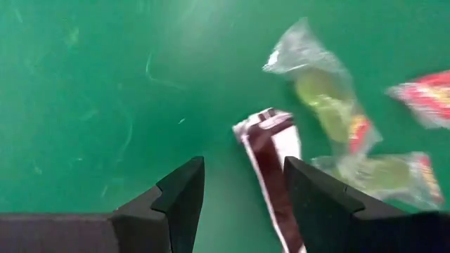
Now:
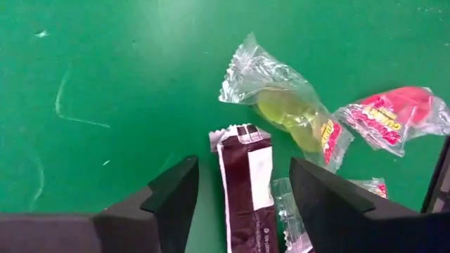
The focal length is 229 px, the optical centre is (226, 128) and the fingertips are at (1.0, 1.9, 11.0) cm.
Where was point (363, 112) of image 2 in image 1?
[417, 90]
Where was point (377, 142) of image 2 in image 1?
[431, 118]
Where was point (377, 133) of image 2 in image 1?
[432, 109]
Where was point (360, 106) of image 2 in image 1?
[414, 85]
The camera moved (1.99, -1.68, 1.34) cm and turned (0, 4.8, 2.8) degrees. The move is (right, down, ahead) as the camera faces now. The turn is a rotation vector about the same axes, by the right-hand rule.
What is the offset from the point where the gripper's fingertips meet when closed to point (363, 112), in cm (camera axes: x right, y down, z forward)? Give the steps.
Match in image 1: (417, 90)
Lens distortion: small
Corrected for the turn = (417, 90) rotated by (0, -4.8, -2.8) degrees = (385, 84)
Shift in y = 84 − 112 = -28 px
Pixels from centre = 84 − 128 = -44 px
Depth = (focal length × move down − pixels from centre × move ahead) ÷ shift = (229 × (-1.68) − (-44) × 1.34) ÷ (-28) = (-384.72 − (-58.96)) ÷ (-28) = -325.76 ÷ (-28) = 11.6 cm
Right of the camera = (x − centre x) × depth ÷ focal length = (363 − 226) × 11.6 ÷ 229 = 6.9 cm
Down from the camera = (y − centre y) × depth ÷ focal length = (112 − 128) × 11.6 ÷ 229 = -0.8 cm
From the fingertips = (right, down, depth) − fingertips = (6.9, -0.8, 11.6) − (1.0, 1.9, 11.0) = (5.9, -2.7, 0.6) cm
Between the fingers? no
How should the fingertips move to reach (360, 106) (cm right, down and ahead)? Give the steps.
Match in image 1: (414, 85)
Lens distortion: small
Corrected for the turn = (414, 85) rotated by (0, -4.8, -2.8) degrees = (382, 79)
Shift in y = 79 − 106 = -27 px
Pixels from centre = 79 − 128 = -49 px
Depth = (focal length × move down − pixels from centre × move ahead) ÷ shift = (229 × (-1.68) − (-49) × 1.34) ÷ (-27) = (-384.72 − (-65.66)) ÷ (-27) = -319.06 ÷ (-27) = 11.8 cm
Right of the camera = (x − centre x) × depth ÷ focal length = (360 − 226) × 11.8 ÷ 229 = 6.9 cm
Down from the camera = (y − centre y) × depth ÷ focal length = (106 − 128) × 11.8 ÷ 229 = -1.1 cm
From the fingertips = (right, down, depth) − fingertips = (6.9, -1.1, 11.8) − (1.0, 1.9, 11.0) = (5.9, -3.0, 0.8) cm
Between the fingers? no
